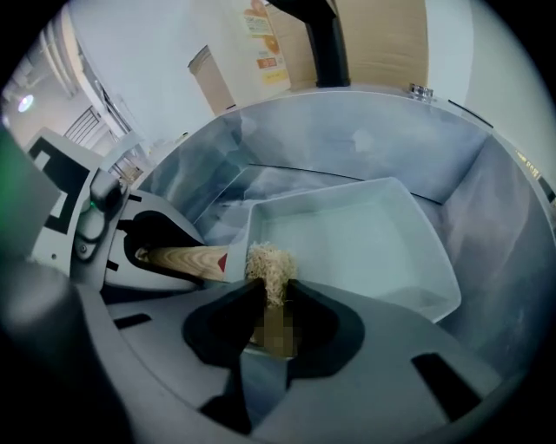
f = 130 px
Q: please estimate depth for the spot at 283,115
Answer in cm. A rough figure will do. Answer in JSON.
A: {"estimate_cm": 17}
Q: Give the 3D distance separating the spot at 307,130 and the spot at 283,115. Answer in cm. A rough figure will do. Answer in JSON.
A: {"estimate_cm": 4}
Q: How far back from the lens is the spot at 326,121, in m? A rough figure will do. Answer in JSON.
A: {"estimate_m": 0.14}
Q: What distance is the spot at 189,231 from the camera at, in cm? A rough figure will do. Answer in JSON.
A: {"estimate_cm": 14}
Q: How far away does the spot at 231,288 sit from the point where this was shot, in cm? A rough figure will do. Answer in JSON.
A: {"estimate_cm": 8}
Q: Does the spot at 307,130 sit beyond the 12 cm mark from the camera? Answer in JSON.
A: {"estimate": true}
